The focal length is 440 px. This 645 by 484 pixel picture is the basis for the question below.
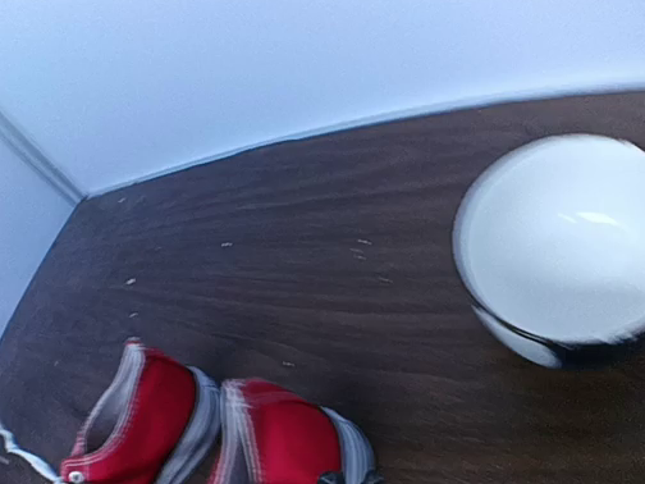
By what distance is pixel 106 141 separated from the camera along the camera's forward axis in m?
0.59

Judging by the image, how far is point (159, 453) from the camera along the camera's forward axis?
245 millimetres

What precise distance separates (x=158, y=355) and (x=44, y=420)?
0.865 feet

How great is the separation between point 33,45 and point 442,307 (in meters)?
0.60

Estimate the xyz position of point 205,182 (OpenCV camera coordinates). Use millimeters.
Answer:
(-136, -69, 490)

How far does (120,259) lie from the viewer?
19.23 inches

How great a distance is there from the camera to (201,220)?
44.0 cm

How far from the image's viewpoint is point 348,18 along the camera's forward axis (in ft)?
1.13

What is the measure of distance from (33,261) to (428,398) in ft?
2.56

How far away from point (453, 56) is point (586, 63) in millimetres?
117

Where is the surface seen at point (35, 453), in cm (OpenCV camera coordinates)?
(-31.1, 22.1, 35.6)

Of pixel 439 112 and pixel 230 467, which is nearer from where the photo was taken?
pixel 230 467

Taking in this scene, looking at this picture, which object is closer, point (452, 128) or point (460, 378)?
point (460, 378)

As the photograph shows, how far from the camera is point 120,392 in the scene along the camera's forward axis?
24.7 centimetres

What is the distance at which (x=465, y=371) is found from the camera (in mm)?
212

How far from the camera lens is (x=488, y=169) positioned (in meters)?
0.29

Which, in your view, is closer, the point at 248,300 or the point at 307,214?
the point at 248,300

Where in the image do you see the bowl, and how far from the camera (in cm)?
(579,240), 19.6 cm
